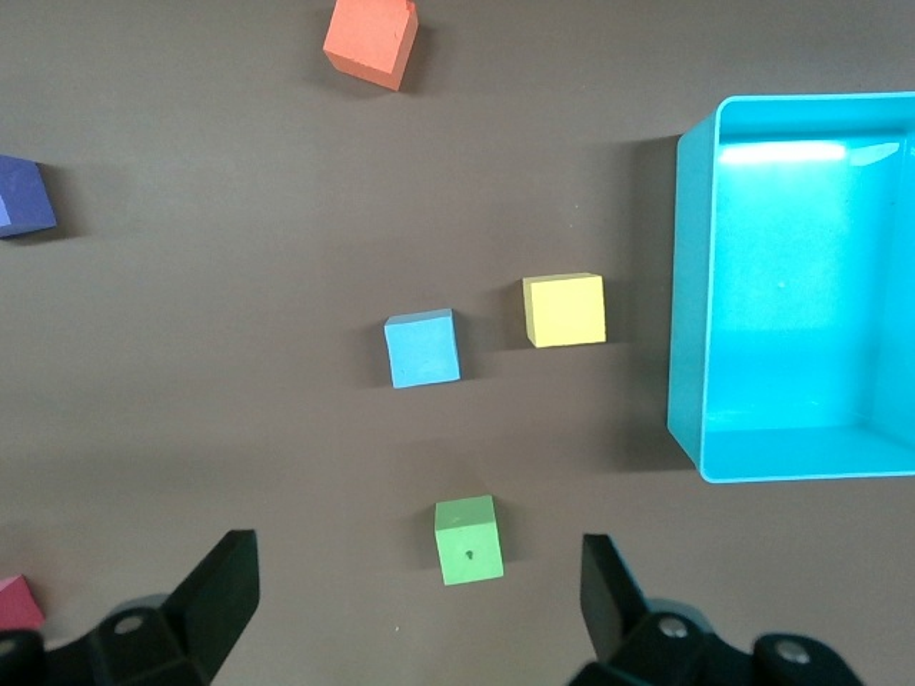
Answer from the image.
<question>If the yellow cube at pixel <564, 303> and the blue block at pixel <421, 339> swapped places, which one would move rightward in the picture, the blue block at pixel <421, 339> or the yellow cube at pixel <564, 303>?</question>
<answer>The blue block.</answer>
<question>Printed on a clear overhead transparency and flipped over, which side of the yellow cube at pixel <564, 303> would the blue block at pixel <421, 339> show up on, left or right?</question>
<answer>Right.</answer>
